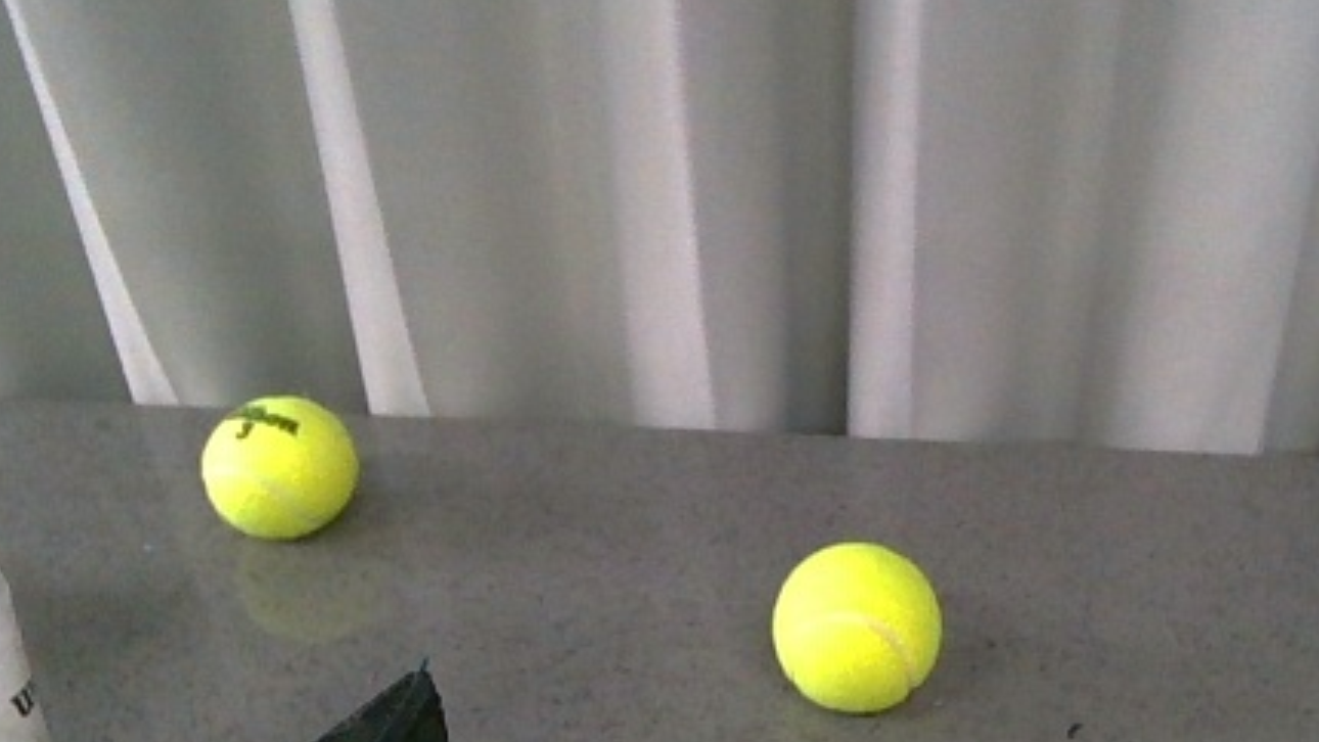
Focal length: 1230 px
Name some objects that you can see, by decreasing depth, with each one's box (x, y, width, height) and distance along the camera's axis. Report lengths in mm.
yellow tennis ball: [202, 396, 157, 144], 565 mm
yellow tennis ball: [773, 543, 169, 171], 465 mm

